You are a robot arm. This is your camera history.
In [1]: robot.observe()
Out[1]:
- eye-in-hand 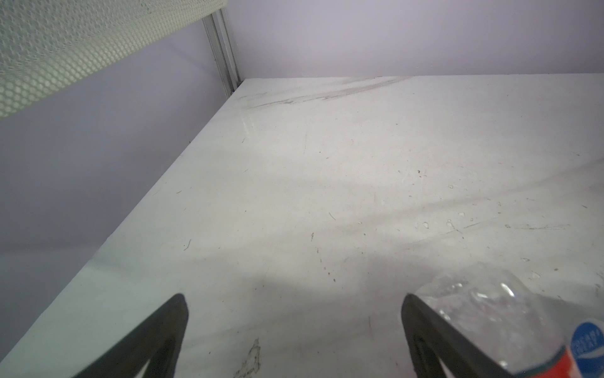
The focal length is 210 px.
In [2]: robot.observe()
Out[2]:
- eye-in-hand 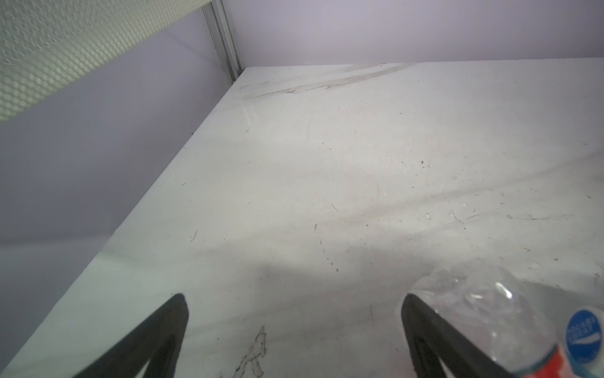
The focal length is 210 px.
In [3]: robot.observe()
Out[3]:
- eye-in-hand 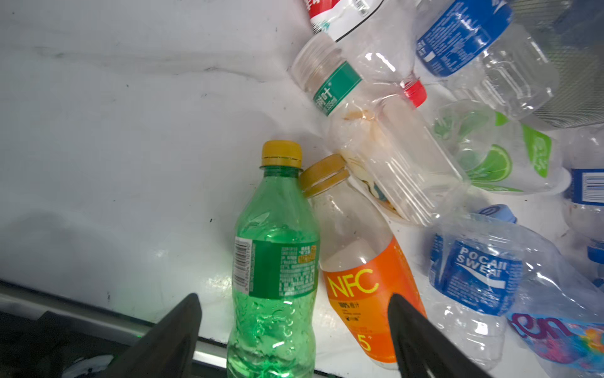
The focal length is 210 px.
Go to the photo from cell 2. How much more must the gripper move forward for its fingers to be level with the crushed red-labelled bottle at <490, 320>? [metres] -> Around 0.020m forward.
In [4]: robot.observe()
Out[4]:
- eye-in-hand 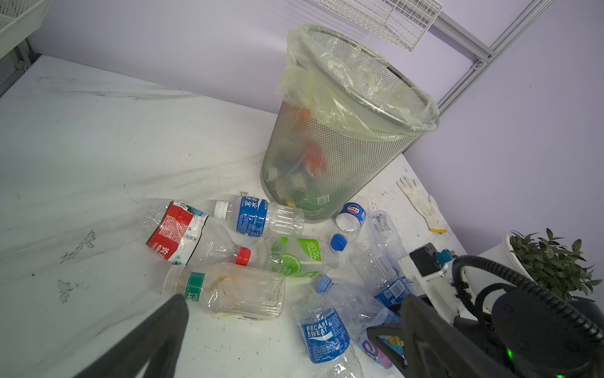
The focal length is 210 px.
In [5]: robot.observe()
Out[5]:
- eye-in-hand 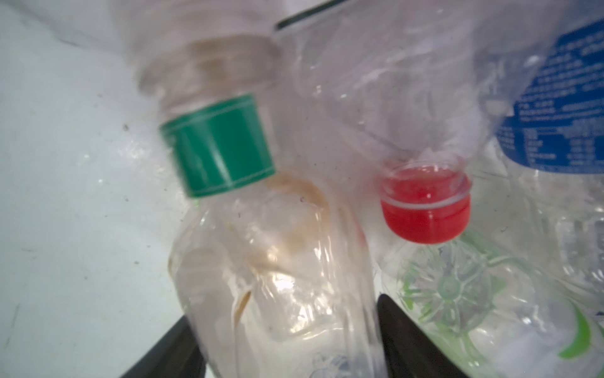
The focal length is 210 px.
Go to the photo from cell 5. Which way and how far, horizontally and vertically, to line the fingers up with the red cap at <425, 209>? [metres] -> I'd say 0.047m to the right and 0.046m up.
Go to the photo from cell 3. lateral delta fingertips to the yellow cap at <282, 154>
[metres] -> Roughly 0.008m to the left.
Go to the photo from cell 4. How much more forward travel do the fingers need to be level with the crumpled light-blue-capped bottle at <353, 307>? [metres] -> 0.201m ahead.
